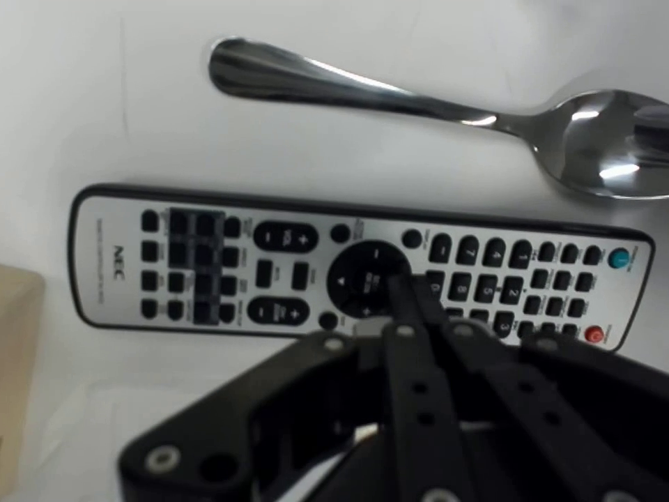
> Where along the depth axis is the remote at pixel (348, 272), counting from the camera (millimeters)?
Roughly 180 millimeters.
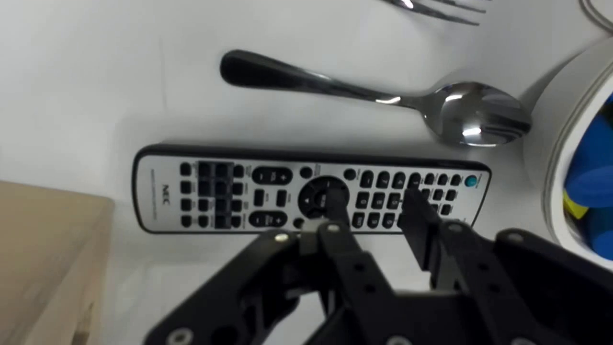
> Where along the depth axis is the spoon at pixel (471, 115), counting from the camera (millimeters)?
Roughly 205 millimeters.
